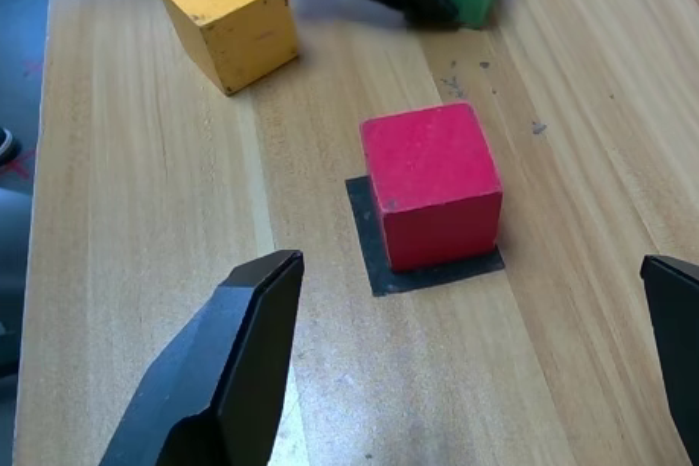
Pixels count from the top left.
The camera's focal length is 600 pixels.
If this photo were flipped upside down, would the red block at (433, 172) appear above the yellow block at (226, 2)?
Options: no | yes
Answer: yes
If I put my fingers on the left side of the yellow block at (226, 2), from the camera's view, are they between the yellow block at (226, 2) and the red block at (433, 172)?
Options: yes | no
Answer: no
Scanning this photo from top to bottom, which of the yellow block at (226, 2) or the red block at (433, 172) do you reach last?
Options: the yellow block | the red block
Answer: the red block
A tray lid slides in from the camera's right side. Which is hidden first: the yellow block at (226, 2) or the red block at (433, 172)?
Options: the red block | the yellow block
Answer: the red block
